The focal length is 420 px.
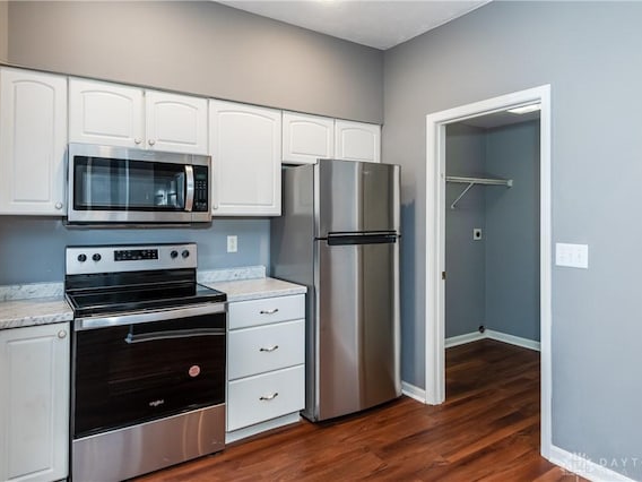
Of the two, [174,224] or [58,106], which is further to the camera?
[174,224]

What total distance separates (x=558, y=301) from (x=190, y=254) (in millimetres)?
2231

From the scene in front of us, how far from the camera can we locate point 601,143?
2.12 metres

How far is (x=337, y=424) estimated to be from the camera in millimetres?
2802

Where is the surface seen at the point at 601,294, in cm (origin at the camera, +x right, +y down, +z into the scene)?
(142, 27, 213)

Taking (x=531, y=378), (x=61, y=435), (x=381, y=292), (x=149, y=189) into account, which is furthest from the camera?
(x=531, y=378)

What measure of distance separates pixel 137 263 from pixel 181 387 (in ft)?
2.68

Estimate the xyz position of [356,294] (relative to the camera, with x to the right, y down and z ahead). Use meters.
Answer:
(0.24, 0.36, 2.87)

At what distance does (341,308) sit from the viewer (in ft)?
9.24

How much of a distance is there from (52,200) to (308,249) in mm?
1463

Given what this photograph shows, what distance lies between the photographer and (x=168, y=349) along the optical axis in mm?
2223

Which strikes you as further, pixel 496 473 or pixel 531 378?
pixel 531 378

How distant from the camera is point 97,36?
92.9 inches

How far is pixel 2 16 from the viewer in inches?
81.9

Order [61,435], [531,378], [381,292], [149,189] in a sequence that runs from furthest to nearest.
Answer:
[531,378], [381,292], [149,189], [61,435]

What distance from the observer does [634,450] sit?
2023 millimetres

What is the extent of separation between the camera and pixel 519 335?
457 centimetres

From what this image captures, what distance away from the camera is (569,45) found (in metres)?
2.26

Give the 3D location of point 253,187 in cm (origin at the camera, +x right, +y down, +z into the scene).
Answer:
(-45, -36, 287)

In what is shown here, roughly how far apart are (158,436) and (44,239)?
128cm

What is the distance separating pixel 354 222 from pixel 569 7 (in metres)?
1.68

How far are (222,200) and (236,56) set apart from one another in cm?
98
